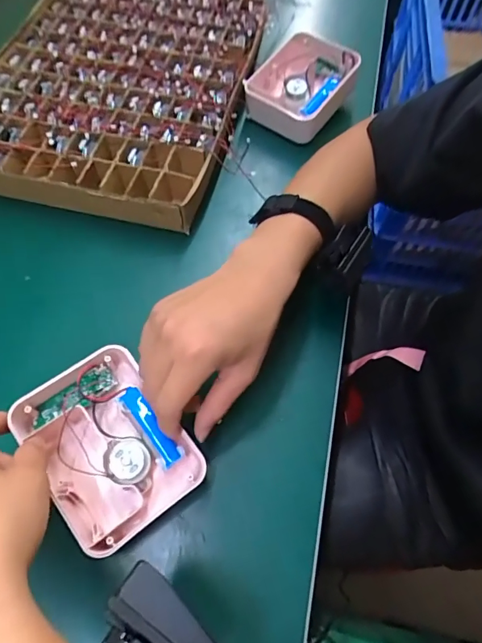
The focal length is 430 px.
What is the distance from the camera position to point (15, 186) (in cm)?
44.9

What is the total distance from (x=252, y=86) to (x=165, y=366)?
40.5 centimetres

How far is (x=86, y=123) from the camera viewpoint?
0.480 meters

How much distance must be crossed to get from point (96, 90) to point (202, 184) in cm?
19.4

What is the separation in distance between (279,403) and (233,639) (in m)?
0.177

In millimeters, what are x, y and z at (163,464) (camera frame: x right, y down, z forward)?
(-58, 108, 327)

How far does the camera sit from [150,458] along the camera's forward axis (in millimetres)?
333

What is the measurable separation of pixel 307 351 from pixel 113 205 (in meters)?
0.244

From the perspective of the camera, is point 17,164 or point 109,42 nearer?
point 17,164

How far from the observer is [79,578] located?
29.9 cm

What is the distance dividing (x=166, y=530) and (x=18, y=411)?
0.142 metres

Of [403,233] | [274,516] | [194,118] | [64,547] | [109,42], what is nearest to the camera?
[64,547]

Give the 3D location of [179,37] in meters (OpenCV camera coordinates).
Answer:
(-0.081, -0.372, 0.566)

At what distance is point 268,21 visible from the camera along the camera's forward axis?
620 mm

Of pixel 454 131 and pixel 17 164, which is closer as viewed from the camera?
pixel 454 131

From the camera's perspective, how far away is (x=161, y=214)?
0.437m

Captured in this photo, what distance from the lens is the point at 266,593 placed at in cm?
31.8

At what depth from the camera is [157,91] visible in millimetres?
508

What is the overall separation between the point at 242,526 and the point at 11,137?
45.5 cm

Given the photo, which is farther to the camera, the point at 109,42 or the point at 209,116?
the point at 109,42

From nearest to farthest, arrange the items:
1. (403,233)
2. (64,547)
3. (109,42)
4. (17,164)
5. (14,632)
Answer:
1. (14,632)
2. (64,547)
3. (17,164)
4. (109,42)
5. (403,233)

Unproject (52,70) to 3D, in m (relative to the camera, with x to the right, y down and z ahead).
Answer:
(-0.229, -0.305, 0.524)

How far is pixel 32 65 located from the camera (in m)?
0.525
